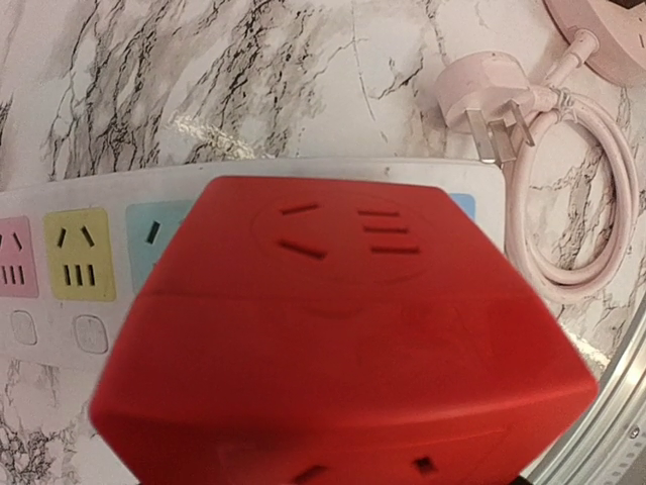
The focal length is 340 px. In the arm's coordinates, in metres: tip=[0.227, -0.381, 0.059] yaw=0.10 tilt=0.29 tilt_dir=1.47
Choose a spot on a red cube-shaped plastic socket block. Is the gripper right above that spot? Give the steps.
Red cube-shaped plastic socket block: at (326, 332)
Going straight down, the gripper lands at: (325, 355)
Offset right in the picture: about -0.002 m
Offset up in the picture: about 0.049 m
Picture right, in the arm's axes = (cos(yaw), sin(yaw)) = (cos(0.10), sin(0.10)) = (0.995, 0.100)
Picture up, in the arm's axes = (-sin(yaw), cos(yaw)) = (-0.100, 0.995)
Move = offset right * picture right + offset up * picture up = -0.002 * (0.995, 0.100) + 0.049 * (-0.100, 0.995) = (-0.007, 0.049) m
New position = tip + move = (0.227, -0.381) + (-0.007, 0.049) = (0.220, -0.332) m
Distance to move = sqrt((-0.007)^2 + 0.049^2) = 0.049 m
Lined up (within 0.02 m)? 0.049 >= 0.02, so no
